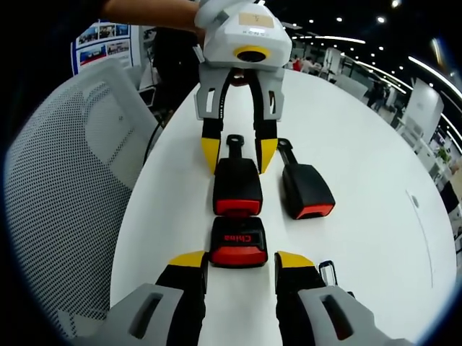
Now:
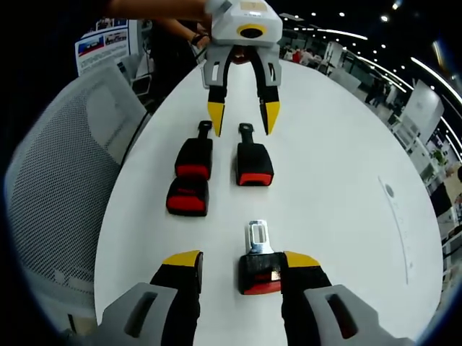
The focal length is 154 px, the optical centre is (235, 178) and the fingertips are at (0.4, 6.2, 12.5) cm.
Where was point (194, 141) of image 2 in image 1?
[227, 162]
